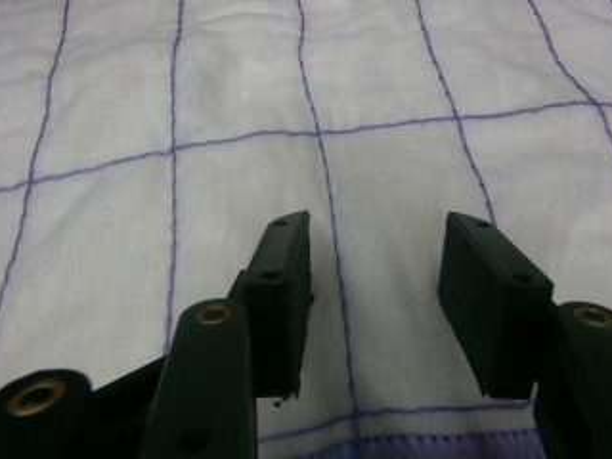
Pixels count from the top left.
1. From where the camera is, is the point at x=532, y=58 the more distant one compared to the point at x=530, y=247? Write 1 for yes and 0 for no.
1
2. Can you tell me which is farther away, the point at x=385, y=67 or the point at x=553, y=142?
the point at x=385, y=67
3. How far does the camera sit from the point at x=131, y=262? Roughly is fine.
150 millimeters
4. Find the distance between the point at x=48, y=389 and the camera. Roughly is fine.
58 millimeters
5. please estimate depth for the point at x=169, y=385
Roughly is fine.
54 millimeters
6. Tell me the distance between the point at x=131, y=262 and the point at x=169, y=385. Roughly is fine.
106 millimeters
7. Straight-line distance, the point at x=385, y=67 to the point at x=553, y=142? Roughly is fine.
79 millimeters
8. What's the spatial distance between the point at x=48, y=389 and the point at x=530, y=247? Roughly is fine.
143 millimeters
